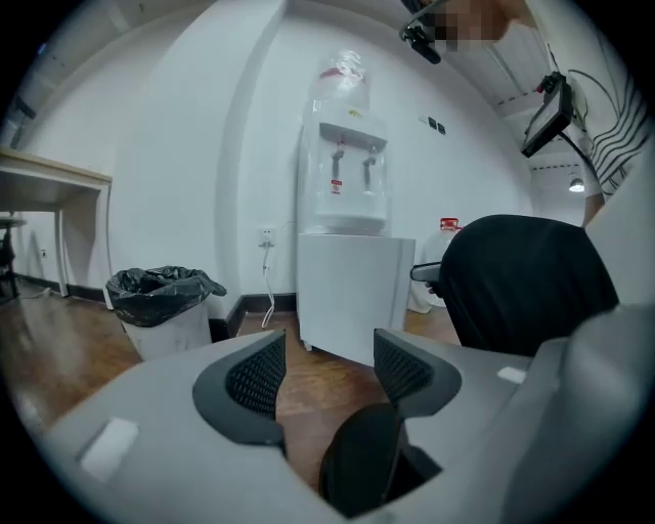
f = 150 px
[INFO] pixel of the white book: Not visible.
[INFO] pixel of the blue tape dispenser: Blue tape dispenser not found.
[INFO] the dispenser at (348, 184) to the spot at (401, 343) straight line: 0.485 m.
